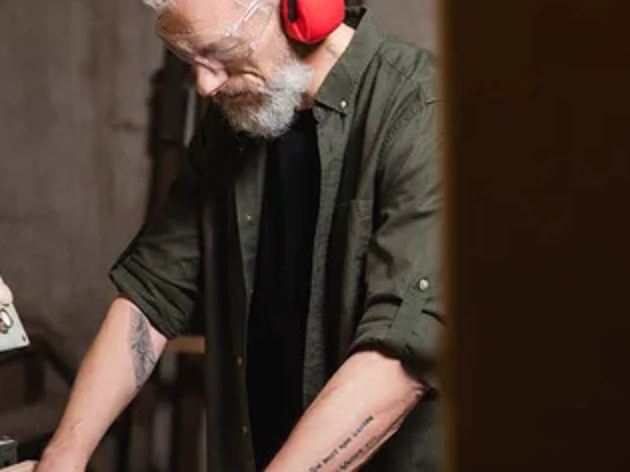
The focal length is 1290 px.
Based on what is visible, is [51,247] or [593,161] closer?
[593,161]

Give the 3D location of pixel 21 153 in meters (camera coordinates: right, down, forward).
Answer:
(-0.98, -0.28, 4.36)

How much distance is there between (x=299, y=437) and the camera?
5.13 ft

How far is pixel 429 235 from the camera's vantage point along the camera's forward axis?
165 centimetres

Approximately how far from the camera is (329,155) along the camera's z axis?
1904mm

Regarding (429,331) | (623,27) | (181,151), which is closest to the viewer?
(623,27)

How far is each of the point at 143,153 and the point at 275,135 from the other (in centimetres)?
236

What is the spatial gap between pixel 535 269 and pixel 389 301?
1.29 metres

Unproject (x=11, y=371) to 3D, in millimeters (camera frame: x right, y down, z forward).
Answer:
(-993, 442, 4256)

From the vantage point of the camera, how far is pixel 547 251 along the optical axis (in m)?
0.33

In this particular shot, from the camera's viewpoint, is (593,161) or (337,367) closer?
(593,161)

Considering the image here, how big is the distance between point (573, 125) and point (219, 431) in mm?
1796

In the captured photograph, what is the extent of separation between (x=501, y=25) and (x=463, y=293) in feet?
0.23

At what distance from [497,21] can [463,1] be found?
0.01m

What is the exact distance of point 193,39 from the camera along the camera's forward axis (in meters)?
1.89

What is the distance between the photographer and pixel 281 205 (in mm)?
1991

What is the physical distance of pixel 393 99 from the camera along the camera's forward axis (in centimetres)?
185

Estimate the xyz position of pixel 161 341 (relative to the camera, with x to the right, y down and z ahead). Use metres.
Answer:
(-0.25, 0.17, 2.10)

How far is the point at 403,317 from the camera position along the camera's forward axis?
1590 millimetres

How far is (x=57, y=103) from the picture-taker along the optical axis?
4324mm

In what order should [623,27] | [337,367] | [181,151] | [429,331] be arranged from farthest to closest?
[181,151], [337,367], [429,331], [623,27]

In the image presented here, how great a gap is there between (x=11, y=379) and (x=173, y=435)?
56 centimetres

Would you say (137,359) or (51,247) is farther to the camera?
(51,247)
